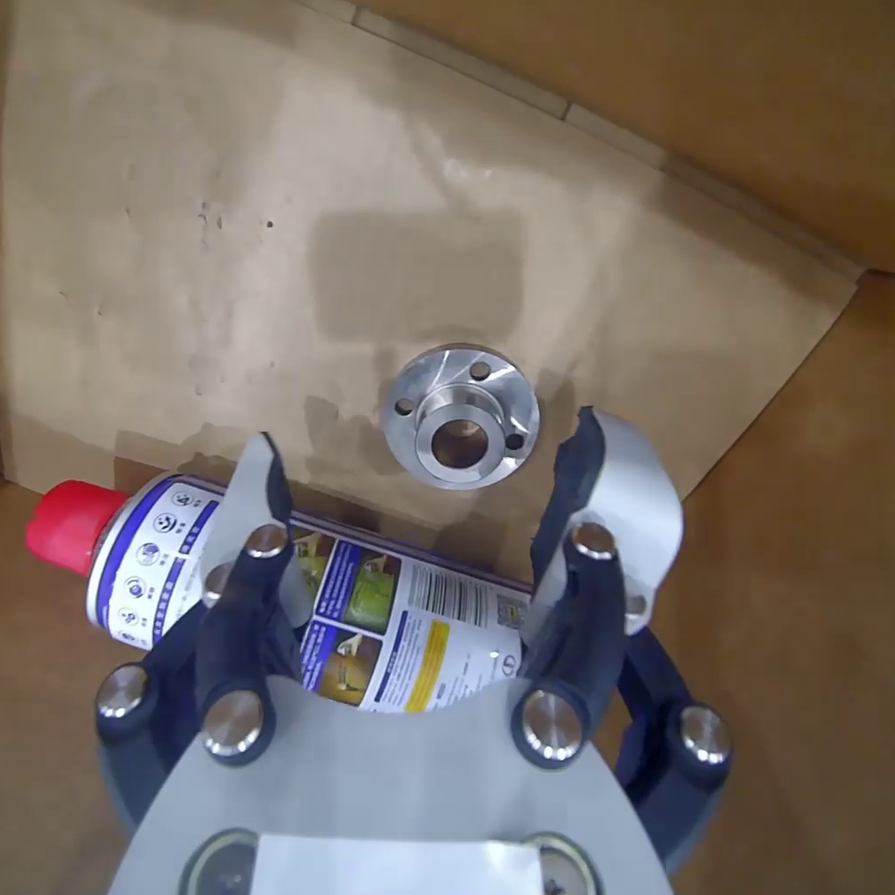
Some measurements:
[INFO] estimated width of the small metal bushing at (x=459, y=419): 55 mm
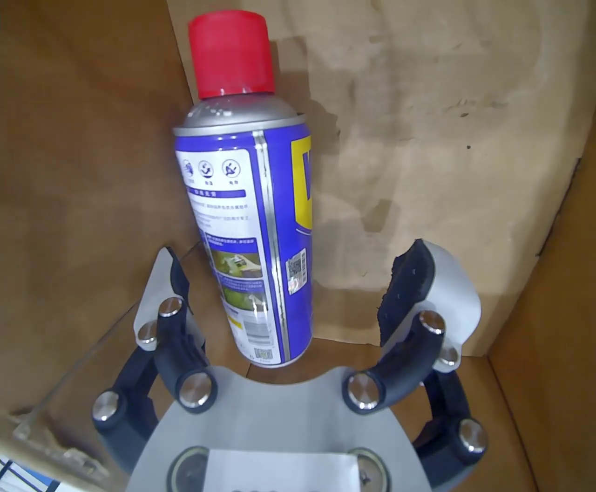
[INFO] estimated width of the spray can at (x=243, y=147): 56 mm
